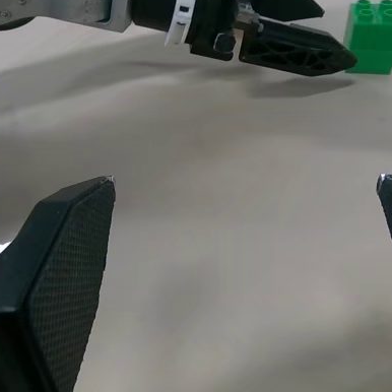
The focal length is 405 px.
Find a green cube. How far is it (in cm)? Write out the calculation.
Location: (374, 37)
Endpoints: (371, 73), (374, 3)
Apparent size = √((374 − 371)² + (73 − 3)²) = 70 px
True size ≈ 4.7 cm
Distance = focal length × true size ÷ apparent size = 405 × 4.7 ÷ 70 = 27.2 cm
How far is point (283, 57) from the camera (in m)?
0.243
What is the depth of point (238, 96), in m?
0.265
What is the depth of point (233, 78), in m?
0.281
